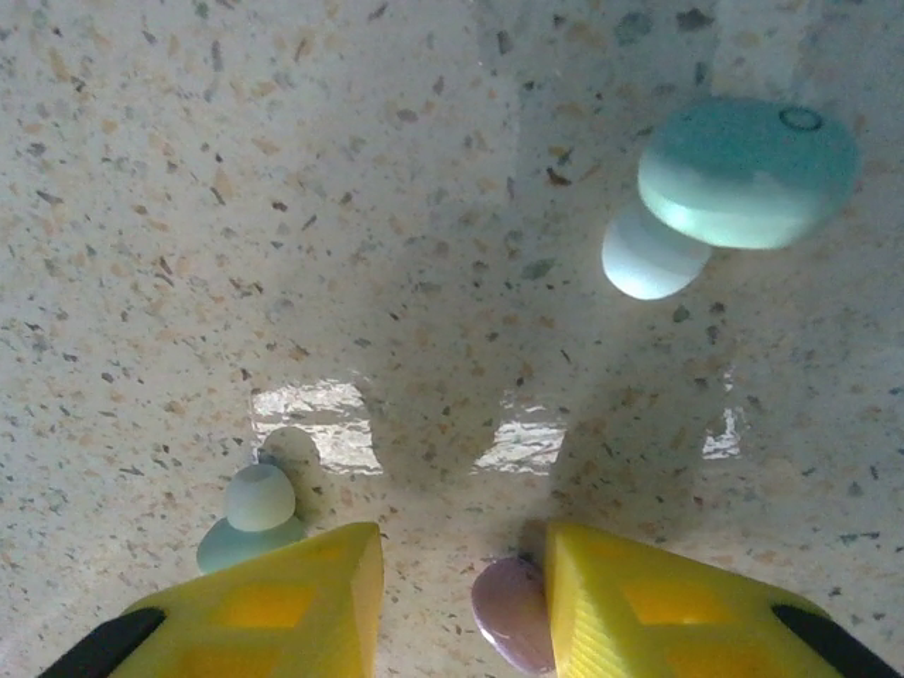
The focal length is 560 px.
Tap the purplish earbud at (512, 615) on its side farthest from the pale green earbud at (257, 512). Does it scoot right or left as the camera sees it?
left
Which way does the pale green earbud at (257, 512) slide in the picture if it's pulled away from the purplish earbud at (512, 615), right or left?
left
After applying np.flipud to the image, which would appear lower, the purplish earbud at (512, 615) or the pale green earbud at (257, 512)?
the pale green earbud
